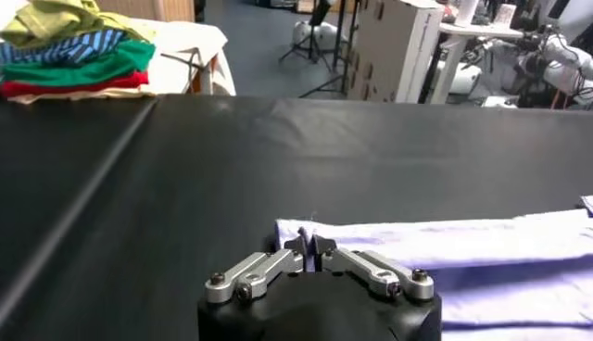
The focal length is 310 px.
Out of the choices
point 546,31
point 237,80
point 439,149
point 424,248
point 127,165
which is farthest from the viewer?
point 237,80

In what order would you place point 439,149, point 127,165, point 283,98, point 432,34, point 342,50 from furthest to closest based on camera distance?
point 342,50
point 432,34
point 283,98
point 439,149
point 127,165

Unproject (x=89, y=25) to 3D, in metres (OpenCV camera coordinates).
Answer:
(-0.379, -0.266, 0.550)

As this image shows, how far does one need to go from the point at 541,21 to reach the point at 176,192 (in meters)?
2.285

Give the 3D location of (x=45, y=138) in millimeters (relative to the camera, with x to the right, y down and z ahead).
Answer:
(-358, -47, 430)

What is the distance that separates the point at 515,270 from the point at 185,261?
0.996 ft

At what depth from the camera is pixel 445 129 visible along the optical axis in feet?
1.763

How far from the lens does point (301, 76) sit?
292.3cm

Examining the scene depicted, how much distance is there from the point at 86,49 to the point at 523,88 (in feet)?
8.414

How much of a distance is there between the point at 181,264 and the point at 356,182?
0.766 feet

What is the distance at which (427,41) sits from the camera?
1.214m

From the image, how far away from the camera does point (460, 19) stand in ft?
4.256

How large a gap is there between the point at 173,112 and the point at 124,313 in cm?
35.3

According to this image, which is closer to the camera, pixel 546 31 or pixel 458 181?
pixel 458 181

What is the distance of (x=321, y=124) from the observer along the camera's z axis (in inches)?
20.33

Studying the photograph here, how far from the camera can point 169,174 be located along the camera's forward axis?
0.387 meters

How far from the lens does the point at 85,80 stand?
1.697ft

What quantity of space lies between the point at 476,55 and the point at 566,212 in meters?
2.044

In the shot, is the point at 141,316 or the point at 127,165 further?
the point at 127,165

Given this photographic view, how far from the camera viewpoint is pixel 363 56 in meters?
1.721

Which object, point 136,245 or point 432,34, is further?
point 432,34

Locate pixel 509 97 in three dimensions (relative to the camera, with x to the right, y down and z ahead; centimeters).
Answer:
(151.8, -52.6, 215.6)

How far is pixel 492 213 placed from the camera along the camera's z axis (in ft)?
1.226
